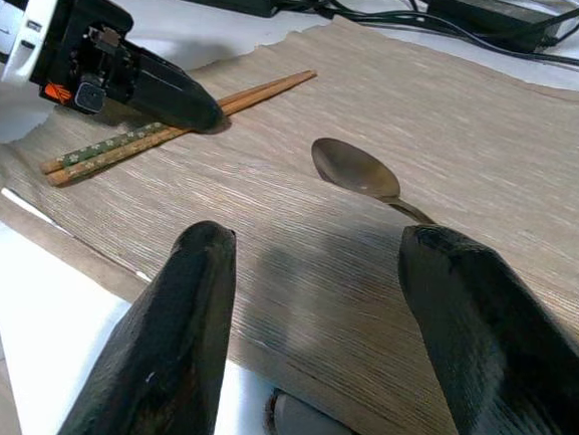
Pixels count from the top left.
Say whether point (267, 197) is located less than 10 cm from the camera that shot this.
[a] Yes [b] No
[b] No
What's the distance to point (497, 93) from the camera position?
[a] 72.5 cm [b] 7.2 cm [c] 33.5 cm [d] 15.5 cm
[c] 33.5 cm
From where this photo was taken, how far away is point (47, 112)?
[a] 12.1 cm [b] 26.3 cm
[b] 26.3 cm
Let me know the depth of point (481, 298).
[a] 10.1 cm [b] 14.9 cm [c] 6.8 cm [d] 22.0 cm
[c] 6.8 cm
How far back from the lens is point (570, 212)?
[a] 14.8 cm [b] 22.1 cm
[b] 22.1 cm
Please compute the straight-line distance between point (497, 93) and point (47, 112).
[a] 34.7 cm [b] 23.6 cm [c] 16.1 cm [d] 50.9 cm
[a] 34.7 cm
